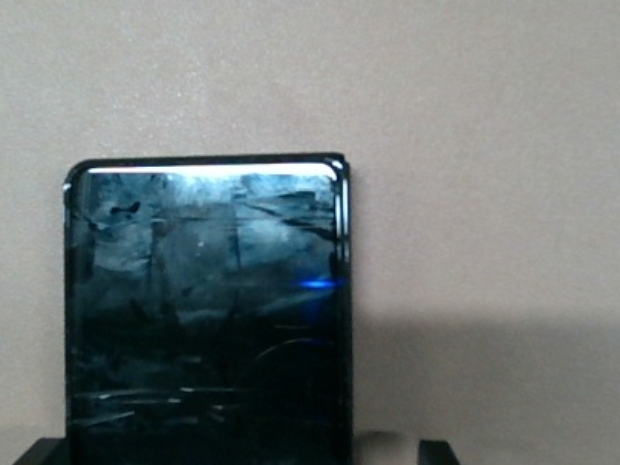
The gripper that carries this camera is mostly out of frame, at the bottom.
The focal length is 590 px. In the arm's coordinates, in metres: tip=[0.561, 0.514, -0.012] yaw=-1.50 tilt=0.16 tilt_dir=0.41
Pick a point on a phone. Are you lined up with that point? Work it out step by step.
Phone: pixel (212, 367)
Spot straight below the gripper: (249, 454)
Gap right in the picture ≈ -0.006 m
Gap up in the picture ≈ 0.027 m
Picture right, in the arm's axes = (cos(yaw), sin(yaw)) = (cos(-1.50), sin(-1.50)) = (0.071, -0.997)
Picture up, in the arm's axes = (-sin(yaw), cos(yaw)) = (0.997, 0.071)
Move = gap right × picture right + gap up × picture up = -0.006 × (0.071, -0.997) + 0.027 × (0.997, 0.071) = (0.026, 0.008) m
New position = tip + move = (0.561, 0.514) + (0.026, 0.008) = (0.587, 0.522) m
Distance to move = √(0.026² + 0.008²) = 0.027 m
Lined up (within 0.02 m)? 0.027 ≥ 0.02, so no
